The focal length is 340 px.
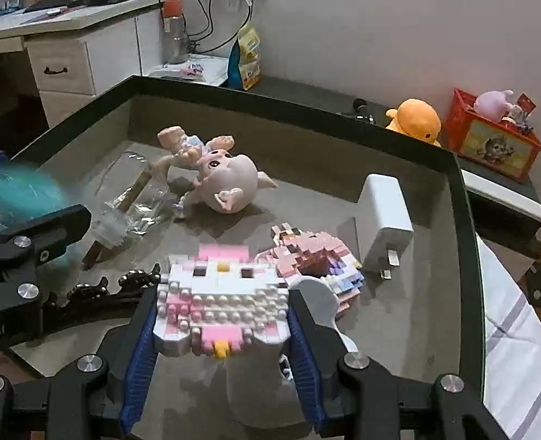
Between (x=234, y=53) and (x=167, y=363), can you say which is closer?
(x=167, y=363)

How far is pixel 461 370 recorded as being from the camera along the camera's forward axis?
118mm

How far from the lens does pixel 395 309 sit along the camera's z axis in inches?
7.39

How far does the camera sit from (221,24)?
1119 millimetres

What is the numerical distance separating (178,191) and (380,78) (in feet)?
3.654

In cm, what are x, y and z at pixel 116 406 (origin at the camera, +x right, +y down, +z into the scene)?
(-3.3, 4.3, 6.2)

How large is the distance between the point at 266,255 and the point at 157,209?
0.074 metres

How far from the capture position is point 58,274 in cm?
17.1

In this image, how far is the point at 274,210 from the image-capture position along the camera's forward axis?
0.770 feet

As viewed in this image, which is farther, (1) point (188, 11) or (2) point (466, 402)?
(1) point (188, 11)

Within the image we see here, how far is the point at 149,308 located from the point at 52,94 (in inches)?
45.68

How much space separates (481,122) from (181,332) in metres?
1.092

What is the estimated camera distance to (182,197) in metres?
0.214

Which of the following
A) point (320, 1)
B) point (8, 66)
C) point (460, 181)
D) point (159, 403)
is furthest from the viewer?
point (8, 66)

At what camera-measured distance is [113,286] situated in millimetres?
175

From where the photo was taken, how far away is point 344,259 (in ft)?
0.591

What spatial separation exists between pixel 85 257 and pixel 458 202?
236 millimetres

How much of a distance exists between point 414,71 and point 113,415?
49.44 inches

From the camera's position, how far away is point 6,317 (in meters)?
0.075

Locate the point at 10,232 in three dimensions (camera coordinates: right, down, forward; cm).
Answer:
(-9.7, 0.5, 9.9)

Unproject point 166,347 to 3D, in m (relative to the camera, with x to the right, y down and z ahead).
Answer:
(-0.030, 0.038, 0.091)

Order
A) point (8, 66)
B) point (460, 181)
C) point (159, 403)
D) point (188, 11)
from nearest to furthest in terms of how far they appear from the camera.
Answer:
point (159, 403), point (460, 181), point (188, 11), point (8, 66)

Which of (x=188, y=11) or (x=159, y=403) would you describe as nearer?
(x=159, y=403)
